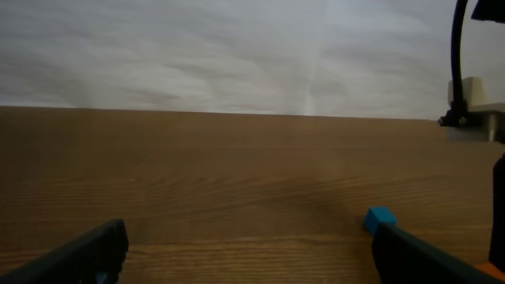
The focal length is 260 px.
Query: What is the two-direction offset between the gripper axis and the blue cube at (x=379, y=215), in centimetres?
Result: 16.1 centimetres to the right and 16.0 centimetres down
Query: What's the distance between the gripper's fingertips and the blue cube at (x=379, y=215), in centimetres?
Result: approx. 29.9 centimetres
